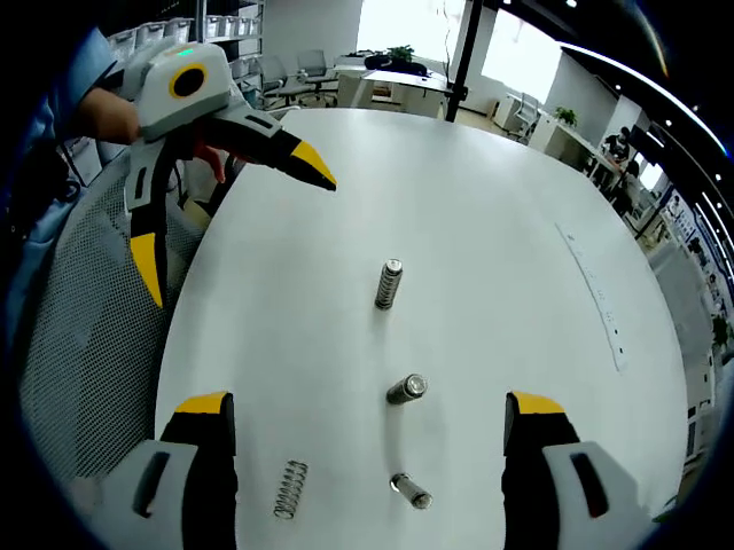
[request] Of the two, the spot at 392,132 and the spot at 459,317, which one is farther back?
[reply] The spot at 392,132
[request] Looking at this photo, what's the depth of the spot at 508,114? Answer in inches.
[reply] 111.2 inches
[request] Find the distance between the spot at 309,124 and the camera. Answer in inches.
[reply] 18.2 inches
